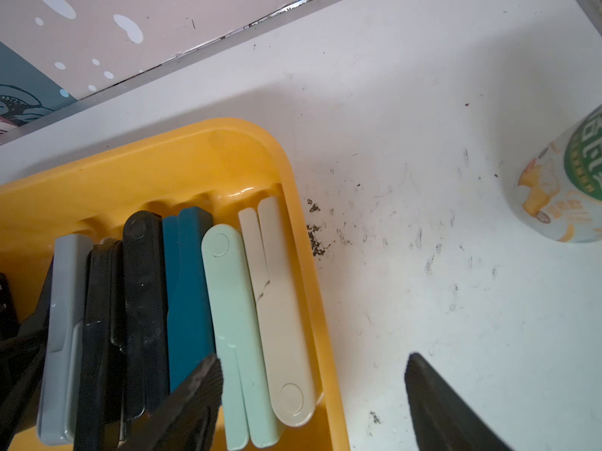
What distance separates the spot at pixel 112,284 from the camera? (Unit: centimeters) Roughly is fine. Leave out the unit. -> 20
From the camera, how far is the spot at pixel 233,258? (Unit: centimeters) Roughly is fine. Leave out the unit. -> 19
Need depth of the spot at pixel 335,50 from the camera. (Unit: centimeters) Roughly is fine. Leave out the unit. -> 24
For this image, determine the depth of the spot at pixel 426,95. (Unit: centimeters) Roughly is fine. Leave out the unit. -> 21
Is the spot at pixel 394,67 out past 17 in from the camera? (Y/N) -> N
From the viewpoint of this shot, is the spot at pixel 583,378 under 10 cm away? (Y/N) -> N
